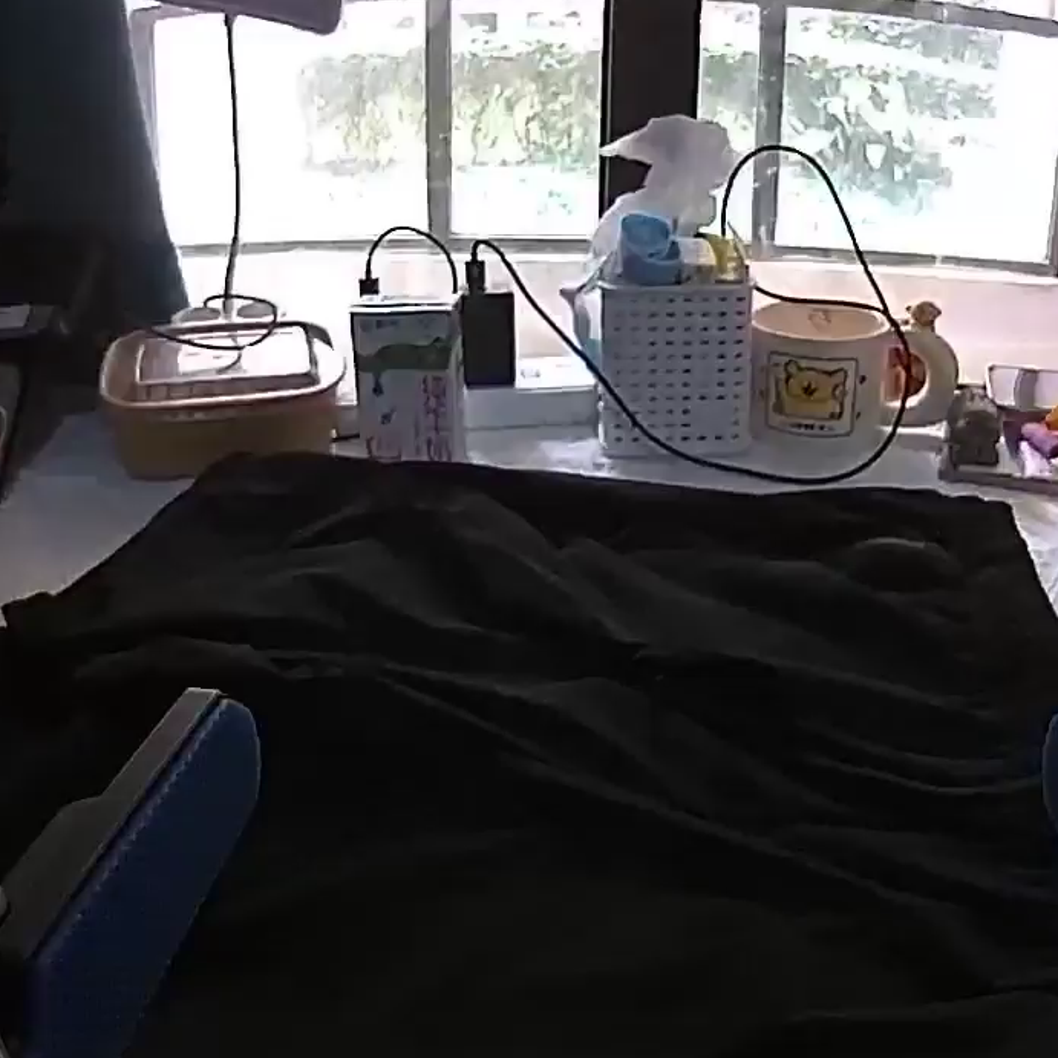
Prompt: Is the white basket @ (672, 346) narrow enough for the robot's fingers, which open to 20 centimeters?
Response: yes

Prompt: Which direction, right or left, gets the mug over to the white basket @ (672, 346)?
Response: left

